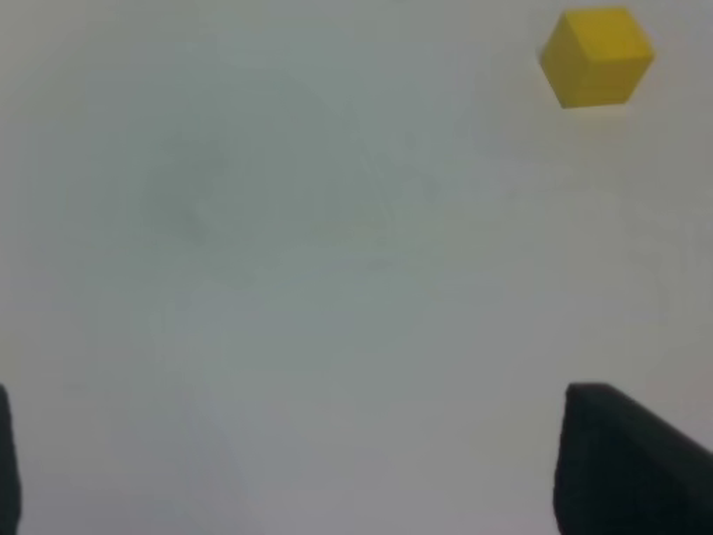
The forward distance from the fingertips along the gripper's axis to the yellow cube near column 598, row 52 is 0.353 m.
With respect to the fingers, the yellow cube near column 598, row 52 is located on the right.
